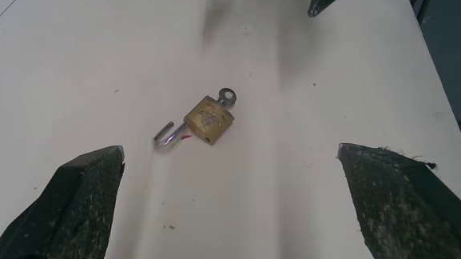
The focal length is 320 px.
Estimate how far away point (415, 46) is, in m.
0.222
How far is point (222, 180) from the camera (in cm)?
17.6
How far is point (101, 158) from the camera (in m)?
0.085
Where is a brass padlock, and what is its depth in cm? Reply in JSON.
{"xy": [209, 118], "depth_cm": 18.9}
